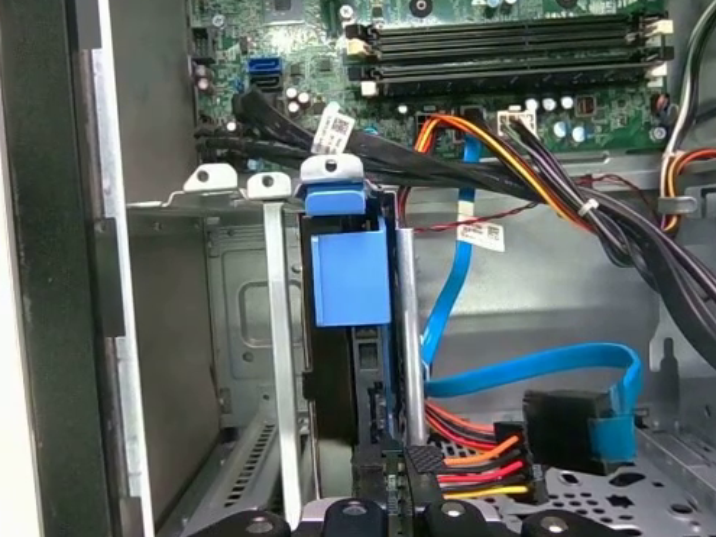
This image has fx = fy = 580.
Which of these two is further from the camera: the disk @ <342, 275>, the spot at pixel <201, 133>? The spot at pixel <201, 133>.
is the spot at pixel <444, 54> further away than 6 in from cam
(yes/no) Yes.
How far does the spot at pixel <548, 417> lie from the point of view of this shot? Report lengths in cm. 16.6 cm.
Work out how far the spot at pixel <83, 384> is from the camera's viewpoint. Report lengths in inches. 5.9 in.
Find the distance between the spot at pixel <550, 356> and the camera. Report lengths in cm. 19.8 cm.
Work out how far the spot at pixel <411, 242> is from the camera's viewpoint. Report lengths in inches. 6.8 in.
